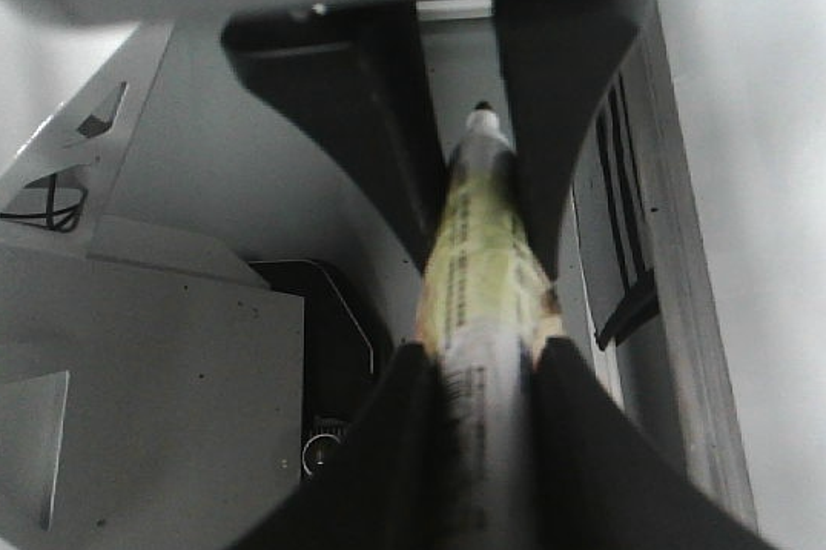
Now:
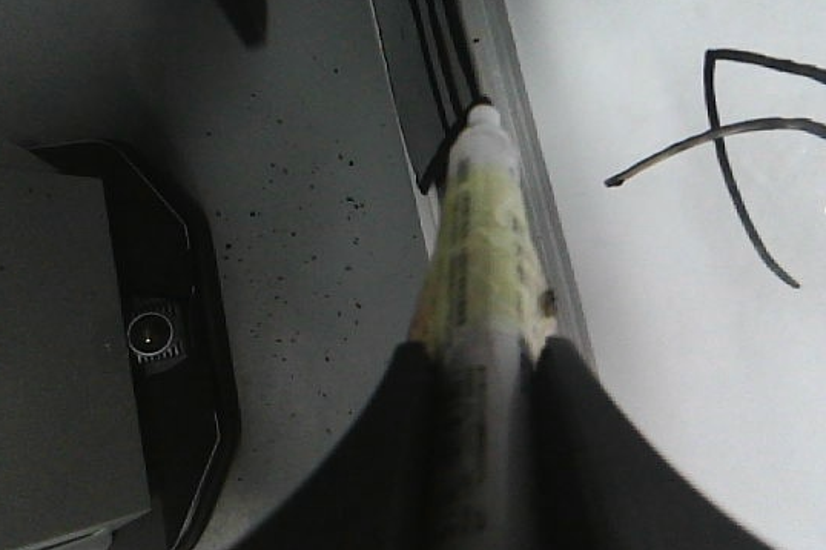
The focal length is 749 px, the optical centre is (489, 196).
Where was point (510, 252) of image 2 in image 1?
moved
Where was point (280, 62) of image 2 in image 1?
hidden
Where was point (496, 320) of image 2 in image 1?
moved
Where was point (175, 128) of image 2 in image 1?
[377, 255]
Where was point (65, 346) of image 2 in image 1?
[244, 459]
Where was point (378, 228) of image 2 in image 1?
hidden
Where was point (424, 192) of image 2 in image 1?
[602, 348]
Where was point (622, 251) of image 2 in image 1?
[817, 474]
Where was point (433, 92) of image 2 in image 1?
[616, 248]
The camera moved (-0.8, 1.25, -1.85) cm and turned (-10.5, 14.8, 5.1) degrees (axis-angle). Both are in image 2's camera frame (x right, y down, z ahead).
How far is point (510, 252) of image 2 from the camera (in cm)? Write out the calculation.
Same point in image 1: it moved, so can't triangulate
Depth by eye ≈ 13.1 cm
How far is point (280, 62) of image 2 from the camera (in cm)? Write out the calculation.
Same point in image 1: hidden, so can't triangulate
Depth by eye ≈ 113.8 cm
